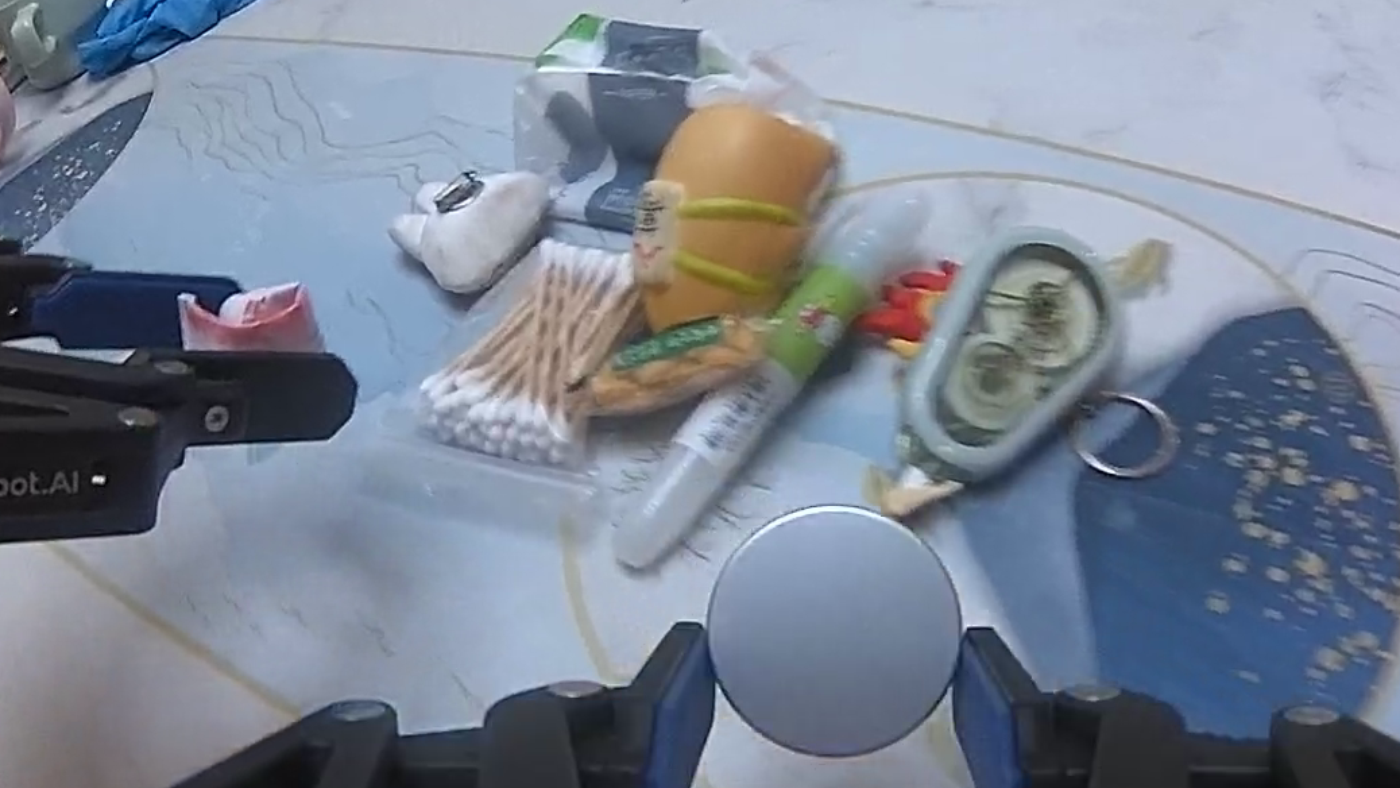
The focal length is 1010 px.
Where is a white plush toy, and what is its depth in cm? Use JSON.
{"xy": [472, 224], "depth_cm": 31.3}
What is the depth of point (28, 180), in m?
0.415
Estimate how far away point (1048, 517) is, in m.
0.264
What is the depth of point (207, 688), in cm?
23.7
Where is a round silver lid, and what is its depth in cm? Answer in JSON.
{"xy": [832, 614], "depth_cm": 13.5}
